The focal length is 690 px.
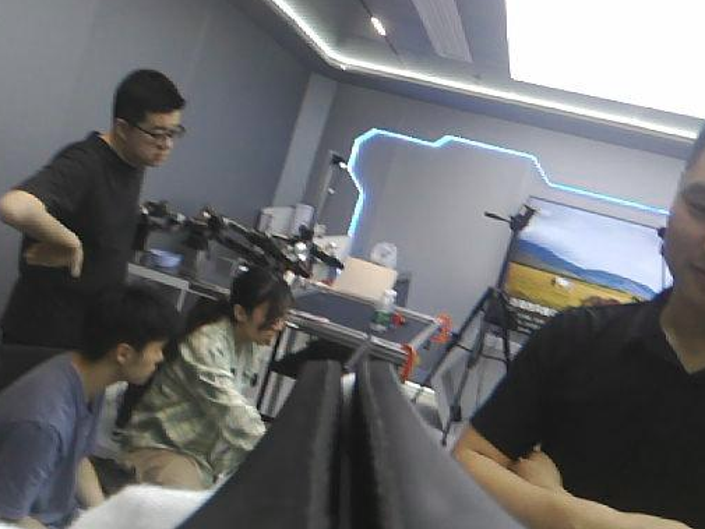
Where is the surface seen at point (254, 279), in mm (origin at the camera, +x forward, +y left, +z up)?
(1992, 283, -44)

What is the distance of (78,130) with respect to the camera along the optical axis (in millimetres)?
2712

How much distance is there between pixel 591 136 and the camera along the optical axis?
161.49 inches

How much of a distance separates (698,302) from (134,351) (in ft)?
3.978

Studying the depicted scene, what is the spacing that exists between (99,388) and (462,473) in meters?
1.652

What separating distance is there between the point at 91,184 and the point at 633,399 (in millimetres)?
1599

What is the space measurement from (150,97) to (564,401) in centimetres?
140.7

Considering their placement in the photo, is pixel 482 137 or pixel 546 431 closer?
pixel 546 431

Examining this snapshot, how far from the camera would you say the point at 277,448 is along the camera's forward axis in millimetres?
89

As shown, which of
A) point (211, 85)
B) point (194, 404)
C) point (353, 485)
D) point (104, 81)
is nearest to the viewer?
point (353, 485)

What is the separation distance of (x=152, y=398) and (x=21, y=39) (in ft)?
4.328

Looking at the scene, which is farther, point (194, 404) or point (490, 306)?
point (490, 306)

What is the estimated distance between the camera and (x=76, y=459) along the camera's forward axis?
5.229 ft

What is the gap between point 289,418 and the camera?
97 mm

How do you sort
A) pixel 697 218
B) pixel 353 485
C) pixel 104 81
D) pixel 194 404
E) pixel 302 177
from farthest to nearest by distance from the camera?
pixel 302 177 → pixel 104 81 → pixel 194 404 → pixel 697 218 → pixel 353 485

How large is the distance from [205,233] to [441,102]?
233.0cm

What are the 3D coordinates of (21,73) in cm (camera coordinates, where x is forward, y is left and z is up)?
(238.1, 115.8, 67.0)

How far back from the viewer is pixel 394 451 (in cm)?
8.9

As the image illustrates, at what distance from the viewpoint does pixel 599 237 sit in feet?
13.023

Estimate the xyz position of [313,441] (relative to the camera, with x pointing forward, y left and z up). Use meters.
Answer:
(0.091, 0.005, -0.023)

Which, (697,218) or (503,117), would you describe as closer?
(697,218)

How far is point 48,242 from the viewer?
1.814 metres

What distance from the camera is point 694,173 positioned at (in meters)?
0.678
